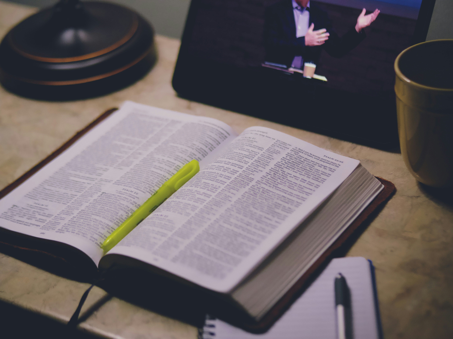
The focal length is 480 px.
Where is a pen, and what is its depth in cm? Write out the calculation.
Pixel: (152, 203)
Edge pixels: (103, 248), (198, 162)
Size in pixels = sqrt((198 - 103)^2 + (248 - 162)^2) = 128 px
Actual size: about 10.9 cm
Distance from the camera = focal length * actual size / size in pixels = 480 * 10.9 / 128 = 40.9 cm
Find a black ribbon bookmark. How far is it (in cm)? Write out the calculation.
Pixel: (83, 299)
Edge pixels: (67, 328), (112, 265)
Size in pixels = sqrt((112 - 67)^2 + (328 - 265)^2) = 77 px
Actual size: about 5.6 cm
Distance from the camera = focal length * actual size / size in pixels = 480 * 5.6 / 77 = 34.9 cm
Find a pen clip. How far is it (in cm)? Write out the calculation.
Pixel: (183, 175)
Edge pixels: (170, 186), (198, 162)
Size in pixels = sqrt((198 - 170)^2 + (186 - 162)^2) = 37 px
Actual size: about 3.2 cm
Distance from the camera = focal length * actual size / size in pixels = 480 * 3.2 / 37 = 41.5 cm
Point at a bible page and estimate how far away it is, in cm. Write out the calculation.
Pixel: (237, 208)
Edge pixels: (148, 262), (331, 152)
Size in pixels = sqrt((331 - 148)^2 + (262 - 152)^2) = 214 px
Actual size: about 16.6 cm
Distance from the camera = focal length * actual size / size in pixels = 480 * 16.6 / 214 = 37.2 cm
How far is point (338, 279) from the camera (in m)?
0.34
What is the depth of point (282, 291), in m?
0.34
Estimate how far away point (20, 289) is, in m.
0.37
